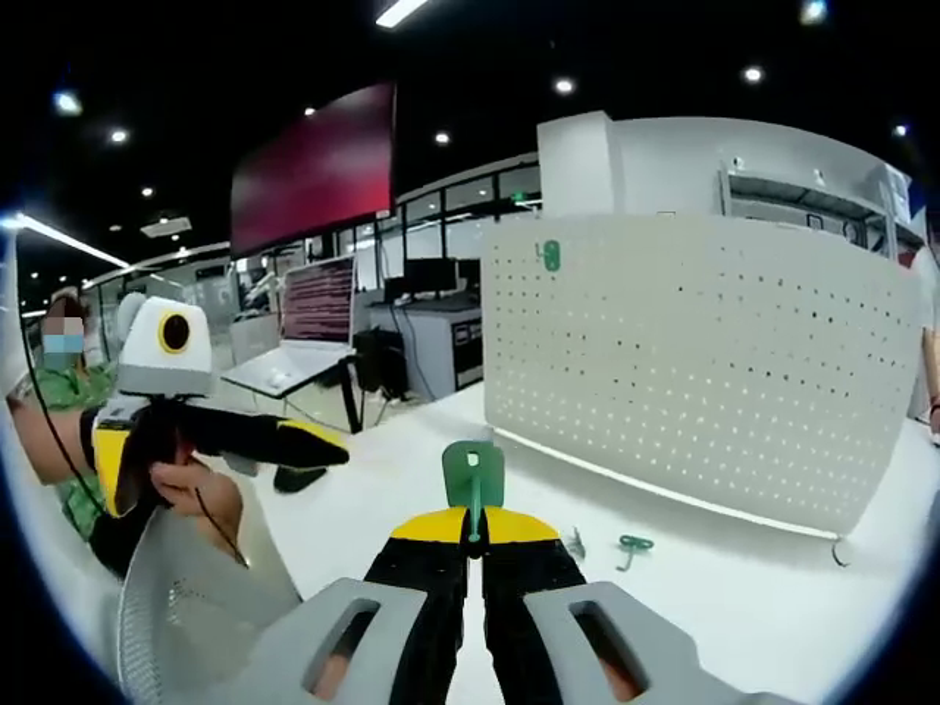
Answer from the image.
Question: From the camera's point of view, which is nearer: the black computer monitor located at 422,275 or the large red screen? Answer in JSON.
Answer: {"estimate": "large red screen"}

